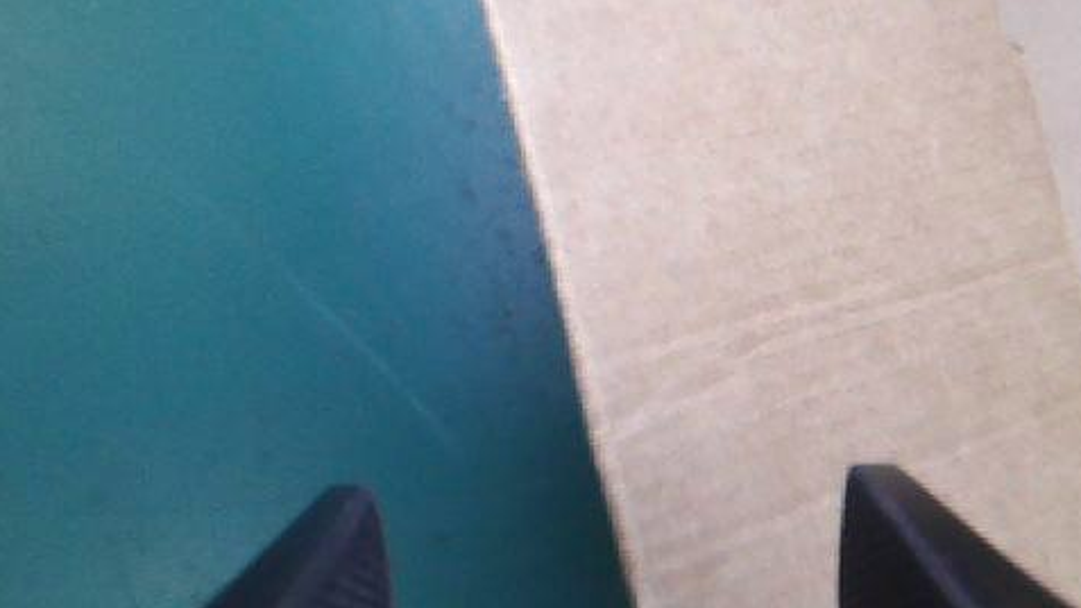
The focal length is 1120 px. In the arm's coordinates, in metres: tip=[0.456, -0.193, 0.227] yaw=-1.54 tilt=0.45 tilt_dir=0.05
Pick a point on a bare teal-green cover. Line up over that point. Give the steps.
Bare teal-green cover: at (157, 116)
Going straight down, the gripper lands at: (614, 450)
Error right in the image ≈ -0.108 m
Error up in the image ≈ 0.083 m
Image right, in the arm's axes = (cos(yaw), sin(yaw)) = (cos(-1.54), sin(-1.54)) = (0.031, -1.000)
Image up, in the arm's axes = (-sin(yaw), cos(yaw)) = (1.000, 0.031)
Move = error right × image right + error up × image up = -0.108 × (0.031, -1.000) + 0.083 × (1.000, 0.031) = (0.080, 0.111) m
Goal = tip + move = (0.456, -0.193) + (0.080, 0.111) = (0.536, -0.082) m
Length of the move = √(0.080² + 0.111²) = 0.137 m
Lined up before moving (within 0.02 m)? 0.137 ≥ 0.02, so no
